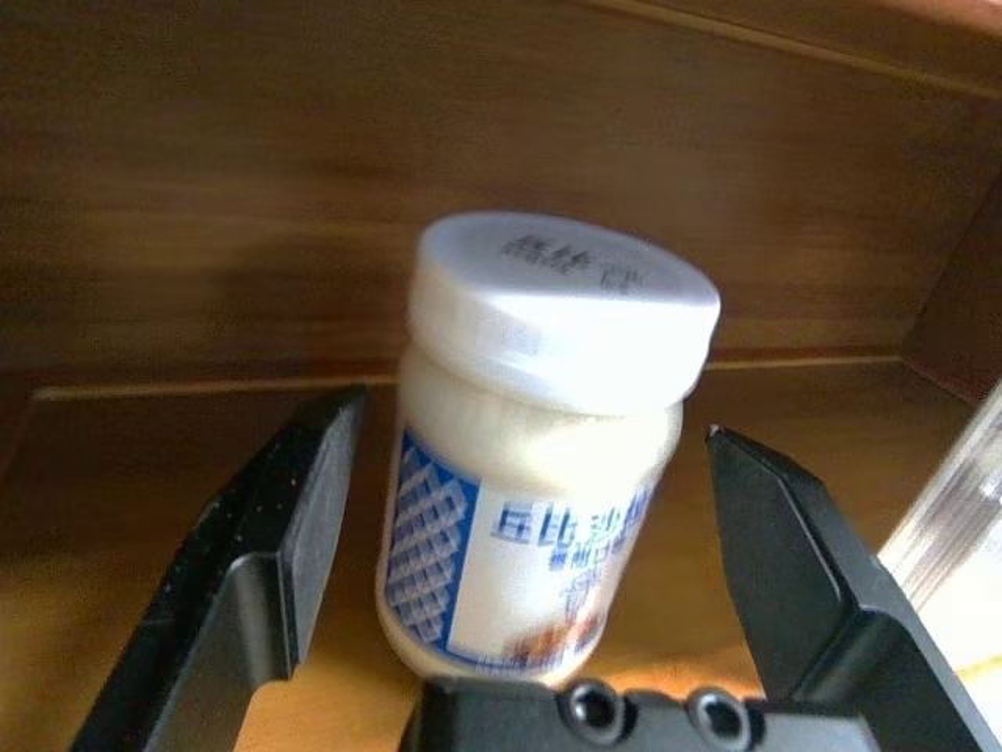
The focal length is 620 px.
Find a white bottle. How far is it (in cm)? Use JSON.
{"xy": [555, 356], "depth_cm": 10.1}
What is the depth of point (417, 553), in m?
0.128
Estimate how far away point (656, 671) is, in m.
0.152
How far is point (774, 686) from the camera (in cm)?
8.7
